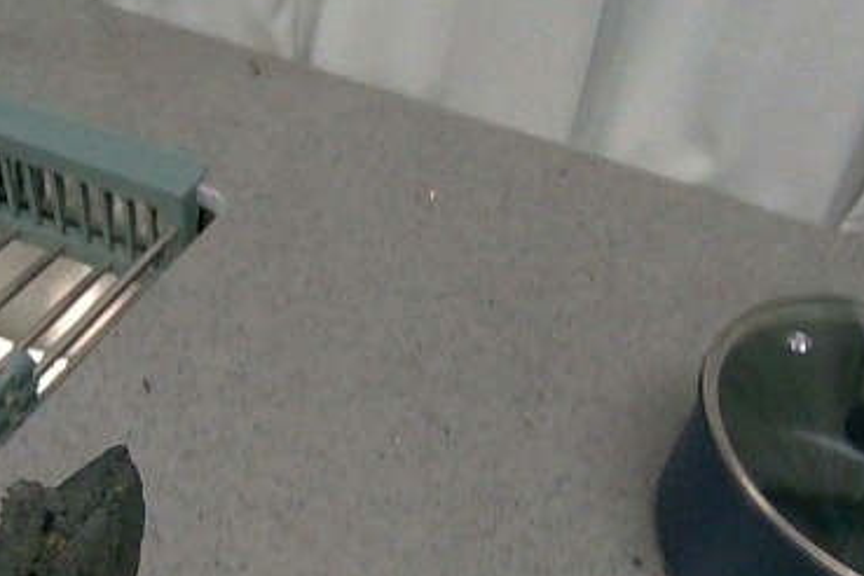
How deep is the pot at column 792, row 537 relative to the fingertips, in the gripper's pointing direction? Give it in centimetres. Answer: 16
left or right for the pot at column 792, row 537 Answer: right
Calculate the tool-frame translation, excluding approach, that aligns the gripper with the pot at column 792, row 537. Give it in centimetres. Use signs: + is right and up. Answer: 11, -16
